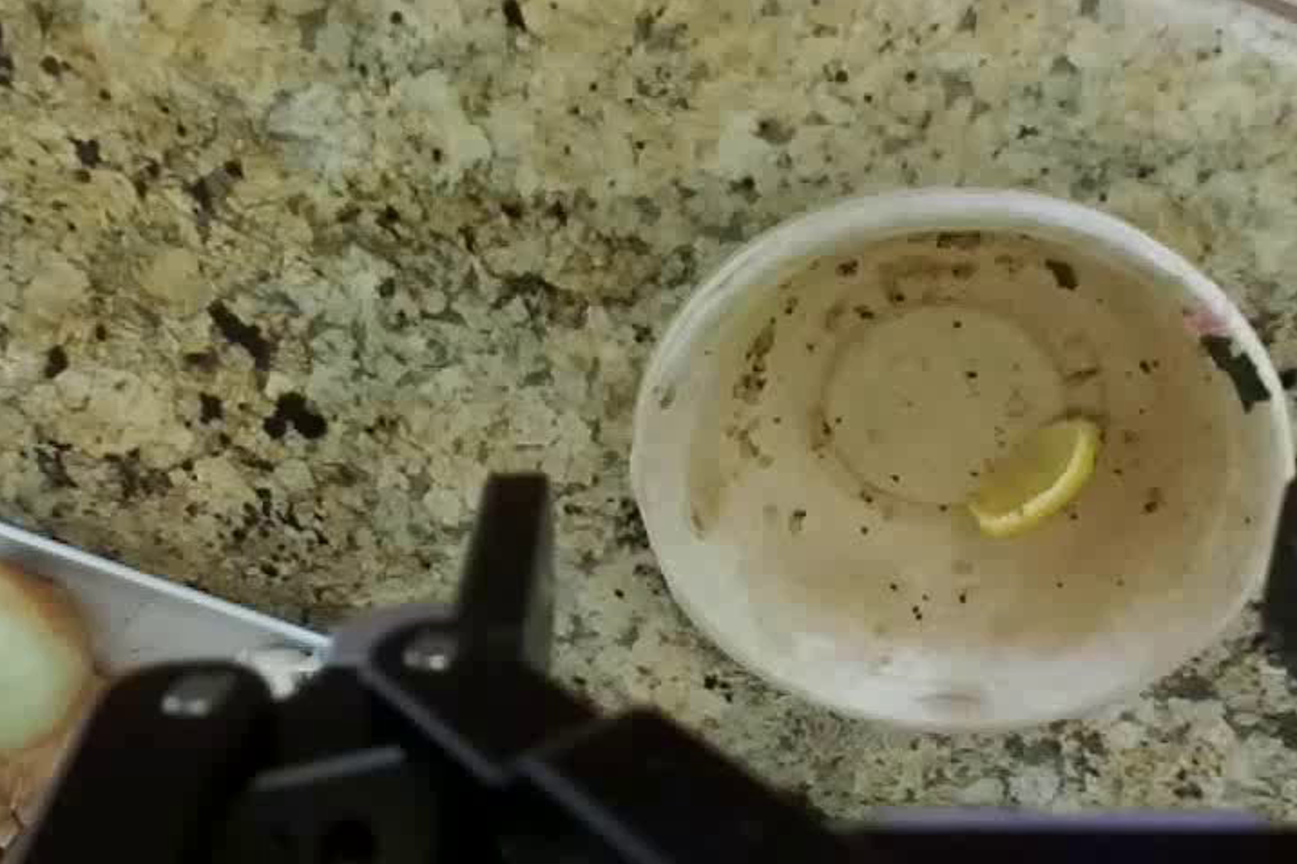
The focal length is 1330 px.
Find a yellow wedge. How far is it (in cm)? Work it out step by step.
Location: (1035, 477)
Edges: (978, 525), (1100, 428)
Apparent size = √((1100 − 978)² + (525 − 428)²) = 156 px
True size ≈ 5.5 cm
Distance from the camera = focal length × true size / apparent size = 1330 × 5.5 / 156 = 46.9 cm
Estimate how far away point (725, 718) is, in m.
0.583
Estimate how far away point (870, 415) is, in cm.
48.0
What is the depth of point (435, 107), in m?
0.466
